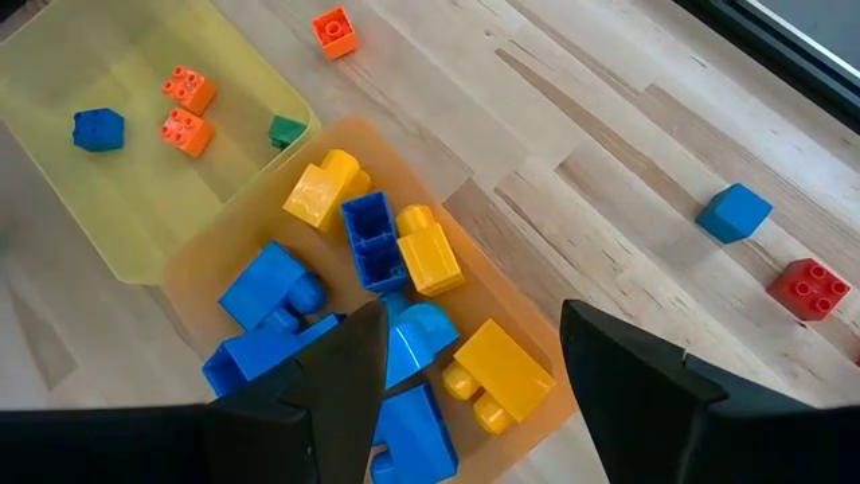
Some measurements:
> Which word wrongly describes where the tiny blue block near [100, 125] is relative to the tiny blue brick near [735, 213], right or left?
Right
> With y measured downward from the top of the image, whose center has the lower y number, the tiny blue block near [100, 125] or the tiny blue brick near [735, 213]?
The tiny blue block
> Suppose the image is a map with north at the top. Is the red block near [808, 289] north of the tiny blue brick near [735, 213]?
No
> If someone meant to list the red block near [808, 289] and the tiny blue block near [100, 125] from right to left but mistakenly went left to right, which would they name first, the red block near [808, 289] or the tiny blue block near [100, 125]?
The tiny blue block
